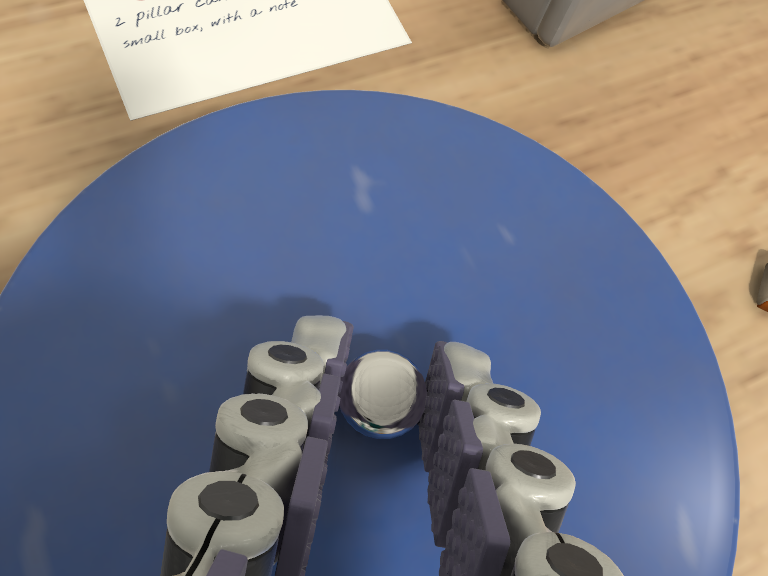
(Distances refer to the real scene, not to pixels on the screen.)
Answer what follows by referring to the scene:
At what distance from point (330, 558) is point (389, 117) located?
4.96 inches

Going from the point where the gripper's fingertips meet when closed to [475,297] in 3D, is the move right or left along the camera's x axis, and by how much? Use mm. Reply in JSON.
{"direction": "right", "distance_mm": 25}

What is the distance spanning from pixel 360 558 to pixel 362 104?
12.9 cm

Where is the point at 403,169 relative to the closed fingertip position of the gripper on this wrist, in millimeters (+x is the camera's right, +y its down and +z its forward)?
(6, -61, 52)

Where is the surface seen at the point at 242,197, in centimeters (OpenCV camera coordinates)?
(-4.0, -2.5, 18.9)

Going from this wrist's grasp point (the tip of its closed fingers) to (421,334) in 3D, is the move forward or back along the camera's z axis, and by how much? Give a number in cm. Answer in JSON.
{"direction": "forward", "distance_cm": 3.2}

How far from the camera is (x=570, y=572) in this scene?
0.292ft

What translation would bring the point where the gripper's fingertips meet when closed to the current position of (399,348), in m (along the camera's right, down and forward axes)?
(0.004, -0.011, 0.030)

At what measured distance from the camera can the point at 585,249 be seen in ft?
0.650

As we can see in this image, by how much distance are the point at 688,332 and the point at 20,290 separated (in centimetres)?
18.1

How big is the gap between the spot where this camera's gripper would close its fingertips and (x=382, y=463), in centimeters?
2.5

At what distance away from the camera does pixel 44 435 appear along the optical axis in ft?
0.521

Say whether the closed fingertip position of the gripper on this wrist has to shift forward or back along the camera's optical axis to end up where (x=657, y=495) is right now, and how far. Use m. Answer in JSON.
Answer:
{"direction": "forward", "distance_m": 0.026}

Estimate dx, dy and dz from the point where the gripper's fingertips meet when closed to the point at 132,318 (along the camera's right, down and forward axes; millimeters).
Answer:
(-64, -19, 24)

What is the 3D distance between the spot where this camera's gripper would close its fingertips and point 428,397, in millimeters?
15

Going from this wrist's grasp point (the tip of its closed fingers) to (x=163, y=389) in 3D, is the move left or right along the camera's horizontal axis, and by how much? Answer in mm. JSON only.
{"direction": "left", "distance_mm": 54}

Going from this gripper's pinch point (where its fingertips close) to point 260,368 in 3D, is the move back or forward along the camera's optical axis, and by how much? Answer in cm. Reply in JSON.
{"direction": "back", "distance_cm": 1.9}

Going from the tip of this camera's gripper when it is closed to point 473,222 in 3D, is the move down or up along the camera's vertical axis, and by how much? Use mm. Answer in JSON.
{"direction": "up", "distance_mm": 45}

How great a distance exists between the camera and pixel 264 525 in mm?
86

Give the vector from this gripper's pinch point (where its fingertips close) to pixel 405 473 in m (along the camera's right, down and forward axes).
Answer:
(0.005, 0.019, 0.018)
